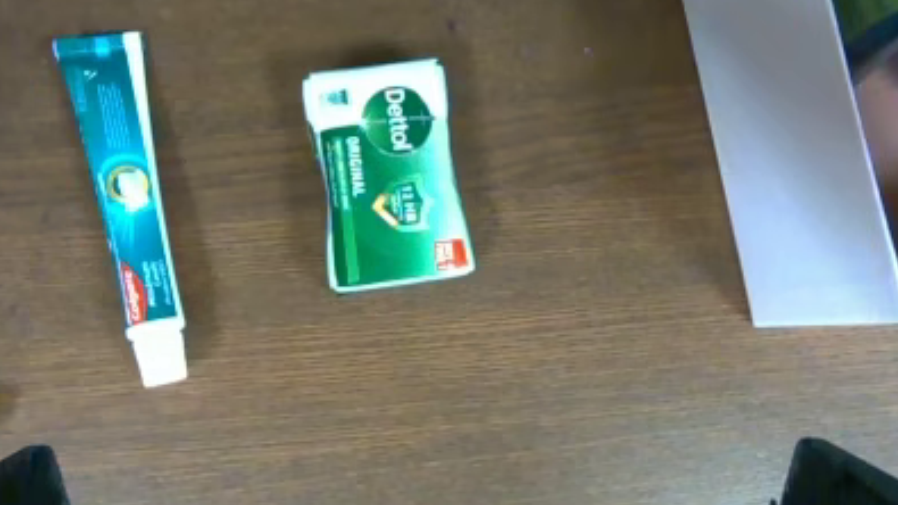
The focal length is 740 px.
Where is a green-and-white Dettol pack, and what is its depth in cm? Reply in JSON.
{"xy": [376, 108], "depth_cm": 28.6}
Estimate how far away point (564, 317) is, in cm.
30.9
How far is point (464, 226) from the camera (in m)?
0.29
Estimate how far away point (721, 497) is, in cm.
30.3
